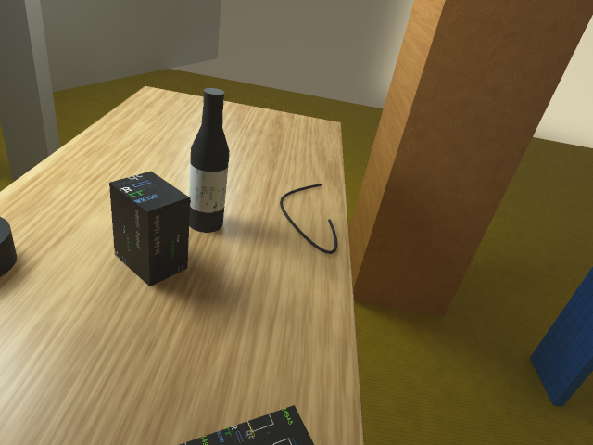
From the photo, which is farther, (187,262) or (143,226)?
(187,262)

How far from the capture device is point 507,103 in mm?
1523

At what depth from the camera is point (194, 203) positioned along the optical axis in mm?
701

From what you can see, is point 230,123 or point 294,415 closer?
point 294,415

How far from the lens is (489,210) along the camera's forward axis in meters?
1.756

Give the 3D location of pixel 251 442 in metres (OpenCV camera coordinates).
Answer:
(-0.039, 0.192, 0.374)

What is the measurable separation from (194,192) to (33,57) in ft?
6.201

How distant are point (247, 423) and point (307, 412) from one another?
0.356ft

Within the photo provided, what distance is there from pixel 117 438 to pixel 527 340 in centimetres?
208.8

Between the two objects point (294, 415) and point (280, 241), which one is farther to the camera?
point (280, 241)

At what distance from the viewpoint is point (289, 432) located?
1.273 feet

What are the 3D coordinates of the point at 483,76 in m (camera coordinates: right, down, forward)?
(0.643, -0.503, 1.480)

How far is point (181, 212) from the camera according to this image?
576mm

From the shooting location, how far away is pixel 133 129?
1024mm

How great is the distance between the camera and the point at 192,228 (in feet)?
2.389

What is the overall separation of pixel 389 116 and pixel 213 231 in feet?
4.512

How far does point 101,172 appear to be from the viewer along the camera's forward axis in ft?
2.727
